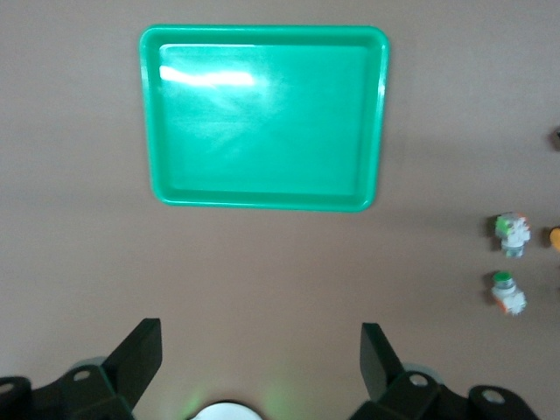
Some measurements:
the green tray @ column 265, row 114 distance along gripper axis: 35.2 cm
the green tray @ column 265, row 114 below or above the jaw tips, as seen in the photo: above
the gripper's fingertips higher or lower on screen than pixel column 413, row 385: higher
